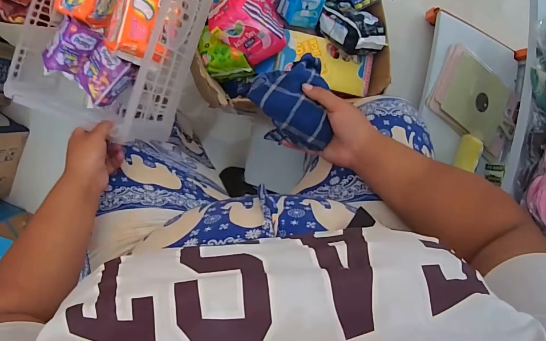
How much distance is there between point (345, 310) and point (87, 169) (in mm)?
363

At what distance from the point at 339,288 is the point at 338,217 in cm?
17.4

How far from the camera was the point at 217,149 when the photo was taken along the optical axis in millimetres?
1032

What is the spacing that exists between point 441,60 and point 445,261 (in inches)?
34.57

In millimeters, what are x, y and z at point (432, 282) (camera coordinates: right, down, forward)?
(96, 64, 184)

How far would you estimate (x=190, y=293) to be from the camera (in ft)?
0.60

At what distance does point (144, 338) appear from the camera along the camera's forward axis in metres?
0.16

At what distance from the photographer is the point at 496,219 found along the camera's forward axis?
31.4 cm

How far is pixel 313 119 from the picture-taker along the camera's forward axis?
45.9 cm

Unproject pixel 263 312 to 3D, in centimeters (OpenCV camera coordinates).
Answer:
(-0.3, 7.5, 17.7)

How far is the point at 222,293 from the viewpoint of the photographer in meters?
0.18

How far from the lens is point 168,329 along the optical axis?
0.16m

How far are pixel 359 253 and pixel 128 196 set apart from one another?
0.37m

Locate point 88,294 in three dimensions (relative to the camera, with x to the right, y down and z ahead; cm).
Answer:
(-11.4, 8.0, 18.9)

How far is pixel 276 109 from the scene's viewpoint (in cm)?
45.9

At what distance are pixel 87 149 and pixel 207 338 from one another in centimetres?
34.8

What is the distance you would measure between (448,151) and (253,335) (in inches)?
37.68

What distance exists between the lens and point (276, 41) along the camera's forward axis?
63.2 centimetres
